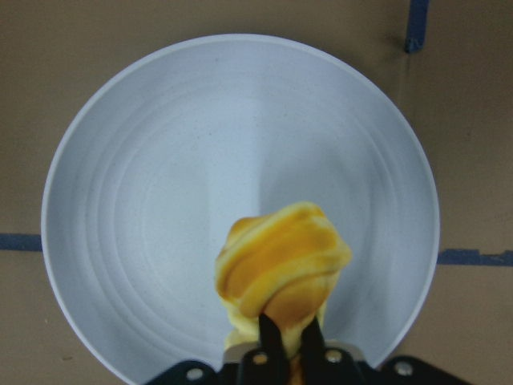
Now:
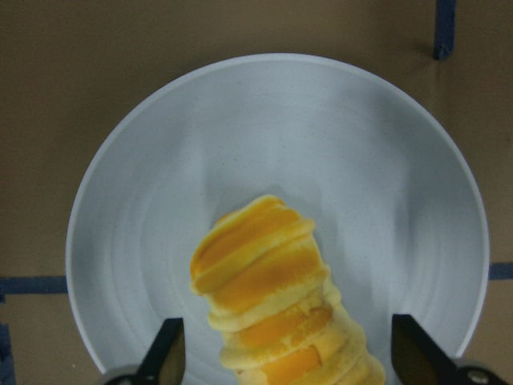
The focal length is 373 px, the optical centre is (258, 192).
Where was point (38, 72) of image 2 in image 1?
[24, 35]
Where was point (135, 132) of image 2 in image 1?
[115, 100]
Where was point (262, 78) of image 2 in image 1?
[239, 57]
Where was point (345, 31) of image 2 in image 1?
[323, 19]
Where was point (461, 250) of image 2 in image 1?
[414, 233]
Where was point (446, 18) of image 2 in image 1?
[420, 14]
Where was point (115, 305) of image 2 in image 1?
[87, 265]
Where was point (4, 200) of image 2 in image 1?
out of view
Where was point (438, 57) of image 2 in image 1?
[408, 50]
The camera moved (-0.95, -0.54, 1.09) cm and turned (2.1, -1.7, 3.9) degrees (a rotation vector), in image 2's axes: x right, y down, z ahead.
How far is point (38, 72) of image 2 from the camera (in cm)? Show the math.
Match in image 1: (24, 35)
Lens distortion: small
Without the rotation = (24, 35) rotated by (-2.1, 1.7, -3.9) degrees = (33, 69)
Disparity in x = 33 - 38 = -5 px, too small to triangulate
Depth ≈ 18.5 cm
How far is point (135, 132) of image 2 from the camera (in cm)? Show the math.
Match in image 1: (115, 100)
Lens distortion: small
Without the rotation = (115, 100) rotated by (-2.1, 1.7, -3.9) degrees = (123, 125)
Disparity in x = 123 - 135 = -12 px
Pixels from centre = 123 - 258 = -135 px
Depth = (focal length × move right - pixels from centre × move ahead) / disparity = (373 × (-0.95) - (-135) × 1.09) / (-12) = (-354.35 - (-147.15)) / (-12) = -207.2 / (-12) = 17.3 cm
